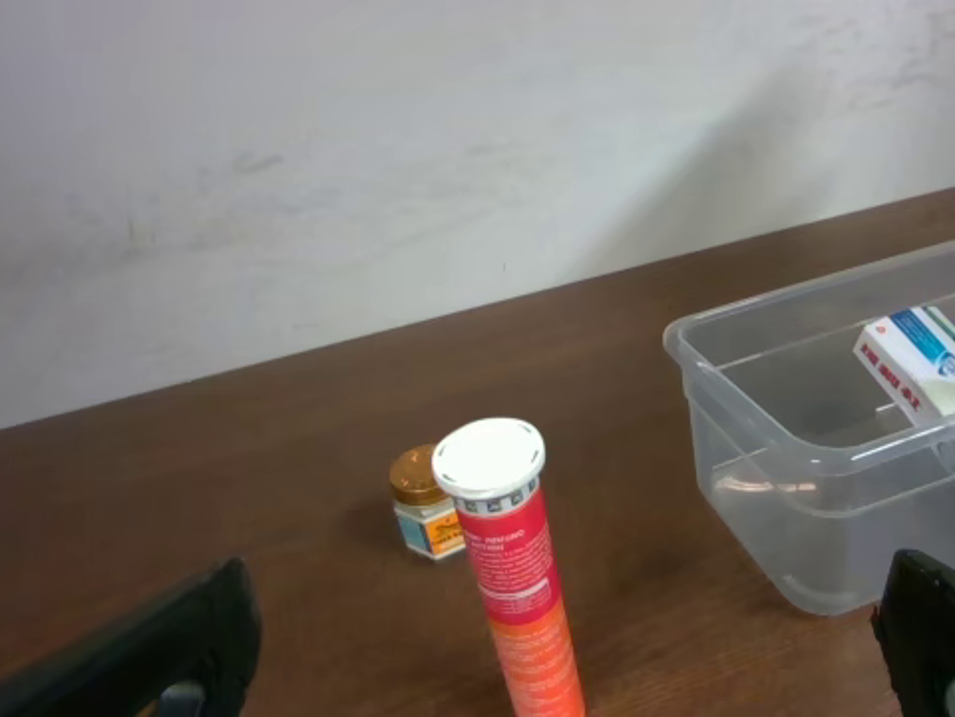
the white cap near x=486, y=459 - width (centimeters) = 3
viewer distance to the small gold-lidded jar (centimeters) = 33
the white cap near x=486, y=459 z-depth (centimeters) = 18
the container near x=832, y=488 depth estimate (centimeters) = 24
